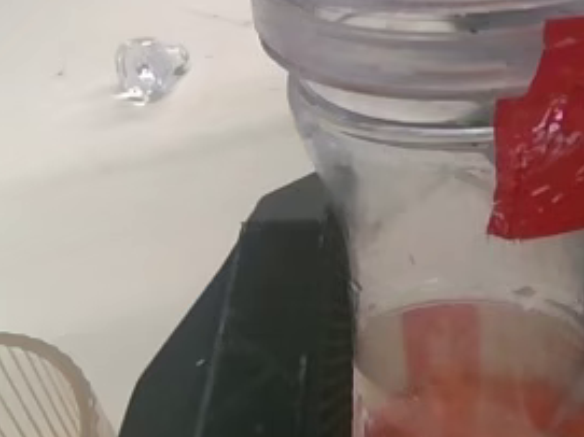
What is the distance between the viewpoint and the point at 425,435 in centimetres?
9.0

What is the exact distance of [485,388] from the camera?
3.36 inches

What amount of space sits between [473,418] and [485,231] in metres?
0.025

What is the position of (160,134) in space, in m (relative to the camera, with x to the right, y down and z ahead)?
(-0.061, -0.040, 0.404)

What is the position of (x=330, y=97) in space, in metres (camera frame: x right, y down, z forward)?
(0.003, -0.010, 0.069)

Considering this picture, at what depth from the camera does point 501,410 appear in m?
0.087

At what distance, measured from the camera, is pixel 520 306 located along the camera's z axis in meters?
0.078

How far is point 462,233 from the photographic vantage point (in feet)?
0.240

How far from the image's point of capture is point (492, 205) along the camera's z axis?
70mm

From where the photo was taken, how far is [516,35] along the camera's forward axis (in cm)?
6.0

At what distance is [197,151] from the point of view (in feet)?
1.278

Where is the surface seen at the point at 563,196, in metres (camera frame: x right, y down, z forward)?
(0.022, -0.002, 0.069)

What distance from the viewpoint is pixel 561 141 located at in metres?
0.065
